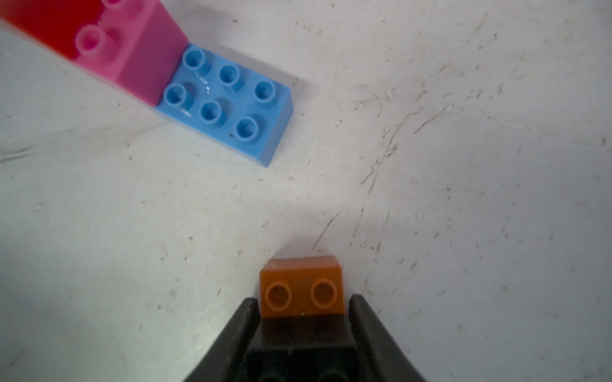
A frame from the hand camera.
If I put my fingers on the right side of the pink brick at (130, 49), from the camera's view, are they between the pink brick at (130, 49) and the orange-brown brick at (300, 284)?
yes
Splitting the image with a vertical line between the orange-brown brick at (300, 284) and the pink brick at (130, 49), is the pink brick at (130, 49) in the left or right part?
left
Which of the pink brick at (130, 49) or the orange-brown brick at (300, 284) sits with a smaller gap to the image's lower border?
the orange-brown brick
